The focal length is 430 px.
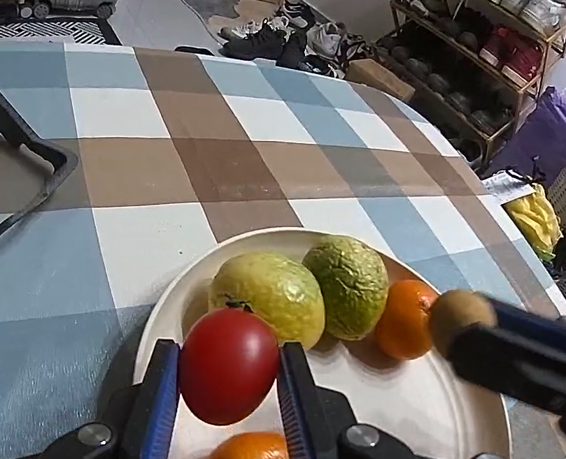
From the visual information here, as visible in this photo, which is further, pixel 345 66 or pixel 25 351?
pixel 345 66

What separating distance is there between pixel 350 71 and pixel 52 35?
1.067 metres

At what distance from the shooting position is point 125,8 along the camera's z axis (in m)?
1.548

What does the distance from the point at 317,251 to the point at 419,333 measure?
2.70 inches

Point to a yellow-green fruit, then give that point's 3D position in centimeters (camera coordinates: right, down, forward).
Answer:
[276, 296], at (-0.3, 2.6, 16.9)

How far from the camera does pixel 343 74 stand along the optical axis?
160.6 cm

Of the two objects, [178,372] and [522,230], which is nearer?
[178,372]

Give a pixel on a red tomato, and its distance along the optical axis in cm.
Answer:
(229,375), 10.8 cm

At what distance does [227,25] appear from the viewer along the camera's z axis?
1.773m

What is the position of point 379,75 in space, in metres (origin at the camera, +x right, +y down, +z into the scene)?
(0.373, -0.577, 1.523)

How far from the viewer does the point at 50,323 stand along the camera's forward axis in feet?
0.542

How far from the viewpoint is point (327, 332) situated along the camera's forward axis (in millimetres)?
207

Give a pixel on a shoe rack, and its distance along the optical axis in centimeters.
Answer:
(485, 4), 136.8 centimeters

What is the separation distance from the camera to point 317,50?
6.251 feet

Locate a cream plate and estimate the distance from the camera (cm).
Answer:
(448, 432), 20.9 cm

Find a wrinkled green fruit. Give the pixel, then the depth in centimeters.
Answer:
(344, 274), 19.8 centimeters

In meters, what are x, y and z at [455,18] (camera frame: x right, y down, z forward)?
(0.695, -0.816, 1.443)

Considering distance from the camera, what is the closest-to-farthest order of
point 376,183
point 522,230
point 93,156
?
point 93,156 → point 376,183 → point 522,230

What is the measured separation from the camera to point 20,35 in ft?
3.651

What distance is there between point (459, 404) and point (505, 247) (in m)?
0.227

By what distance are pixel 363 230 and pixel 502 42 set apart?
139.5 centimetres

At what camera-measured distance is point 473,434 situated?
0.679 ft
